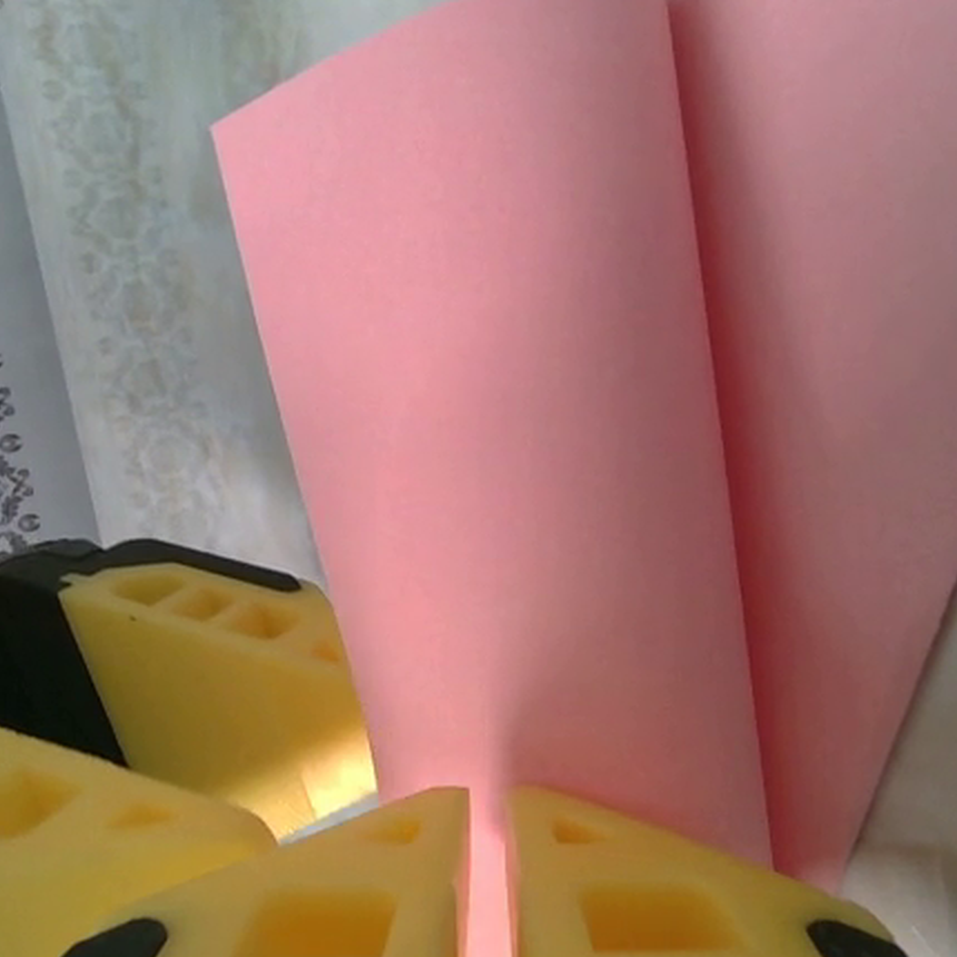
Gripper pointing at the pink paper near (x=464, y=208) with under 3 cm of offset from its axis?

no

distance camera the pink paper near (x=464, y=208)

roughly 8.0 cm

